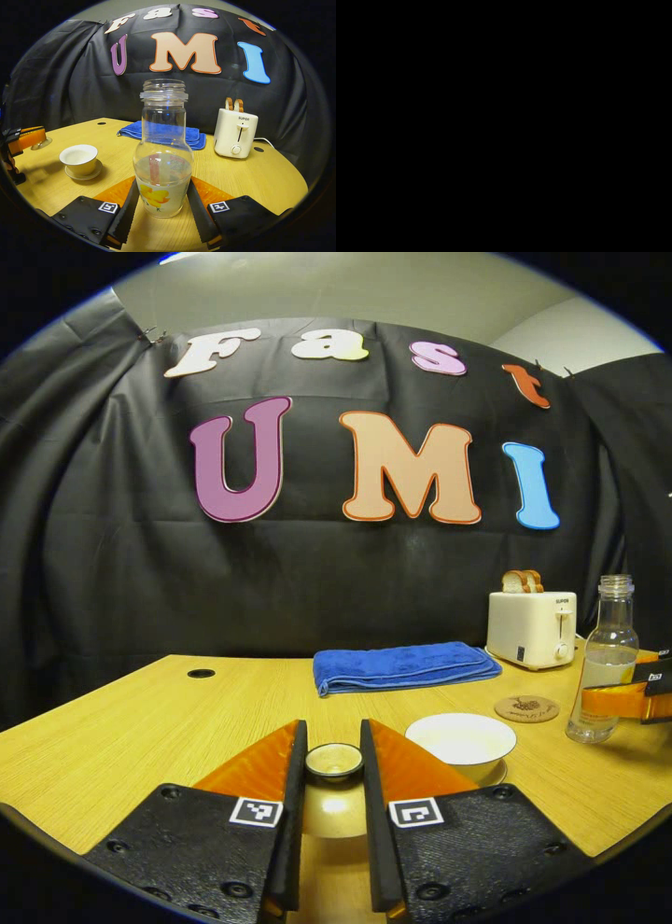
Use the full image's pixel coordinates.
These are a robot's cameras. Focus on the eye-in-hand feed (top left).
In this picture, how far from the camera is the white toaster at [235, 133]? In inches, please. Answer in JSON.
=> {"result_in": 11.8}
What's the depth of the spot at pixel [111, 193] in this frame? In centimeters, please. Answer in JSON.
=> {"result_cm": 8.5}
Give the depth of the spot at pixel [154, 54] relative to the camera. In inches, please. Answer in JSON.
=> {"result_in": 20.7}
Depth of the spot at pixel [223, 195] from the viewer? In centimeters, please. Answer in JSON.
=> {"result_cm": 8.3}
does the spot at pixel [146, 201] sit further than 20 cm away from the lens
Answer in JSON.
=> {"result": false}
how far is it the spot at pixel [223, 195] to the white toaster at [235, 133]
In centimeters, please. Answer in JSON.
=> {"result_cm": 27.2}
